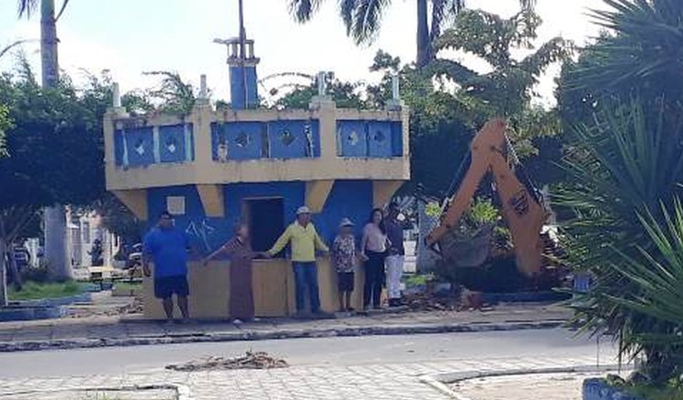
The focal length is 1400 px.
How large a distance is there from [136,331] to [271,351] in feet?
12.8

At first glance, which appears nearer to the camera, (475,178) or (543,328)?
(543,328)

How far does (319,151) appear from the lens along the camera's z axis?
22.7 meters

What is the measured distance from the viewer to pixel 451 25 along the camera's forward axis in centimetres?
3396

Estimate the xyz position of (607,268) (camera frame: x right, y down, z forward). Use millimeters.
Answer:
(1857, 480, 9721)

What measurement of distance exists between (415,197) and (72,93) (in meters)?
9.84

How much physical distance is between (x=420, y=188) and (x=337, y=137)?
10.4 m

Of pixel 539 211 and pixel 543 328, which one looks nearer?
pixel 543 328

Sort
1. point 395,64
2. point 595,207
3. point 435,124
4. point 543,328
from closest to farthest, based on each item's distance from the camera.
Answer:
point 595,207
point 543,328
point 435,124
point 395,64

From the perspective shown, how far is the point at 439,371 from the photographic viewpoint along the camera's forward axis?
574 inches

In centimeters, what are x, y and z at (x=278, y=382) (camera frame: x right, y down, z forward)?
(-63, 182, 1404)

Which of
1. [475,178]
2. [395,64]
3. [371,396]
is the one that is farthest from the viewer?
[395,64]

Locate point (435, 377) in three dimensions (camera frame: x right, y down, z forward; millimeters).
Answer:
(940, 1768, 13959)

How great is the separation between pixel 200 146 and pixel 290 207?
6.15 feet

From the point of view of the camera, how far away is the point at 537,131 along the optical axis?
1147 inches

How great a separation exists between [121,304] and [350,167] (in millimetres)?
8770

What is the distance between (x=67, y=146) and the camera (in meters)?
27.7

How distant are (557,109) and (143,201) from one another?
7180 mm

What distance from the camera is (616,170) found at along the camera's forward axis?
962cm

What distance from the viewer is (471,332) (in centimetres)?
1988

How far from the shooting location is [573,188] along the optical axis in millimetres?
10503

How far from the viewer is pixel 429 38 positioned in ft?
124

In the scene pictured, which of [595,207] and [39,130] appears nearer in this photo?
[595,207]
